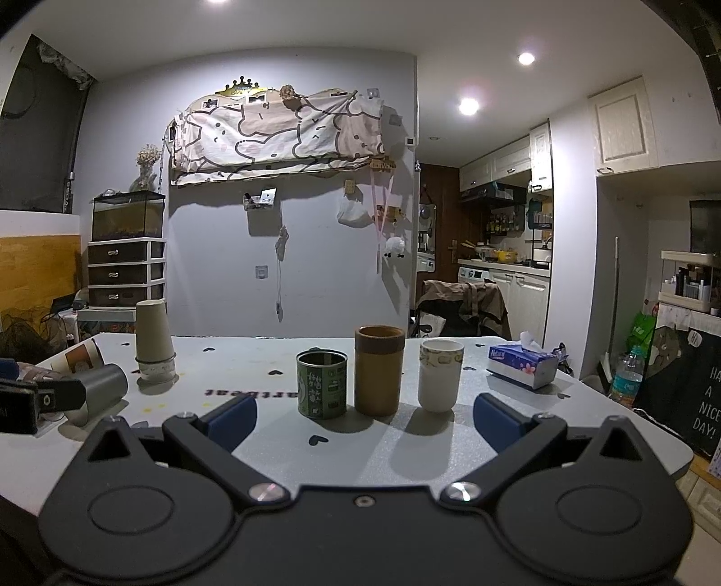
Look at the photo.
**Question:** how far and which way, in camera directions (left/right, up/down, forward/back), is the blue tissue box @ [529, 369] from the cup @ [441, 357]? (Unit: mm) Roughly is fine. Use signs: + is right and up and forward. Answer in JSON.
**Answer:** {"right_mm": 184, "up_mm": -39, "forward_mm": 89}

**Question:** If the robot picked up the cup, which horizontal direction would it need to carry it to reach the green tin @ [321, 369]? Answer in JSON.
**Answer:** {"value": "left"}

**Question:** Is the cup narrower than 100 mm or not? Answer in JSON.
**Answer:** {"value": true}

**Question:** Is the green tin @ [321, 369] narrow enough for the jaws at an opening of 40 mm? Answer in JSON.
**Answer:** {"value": false}

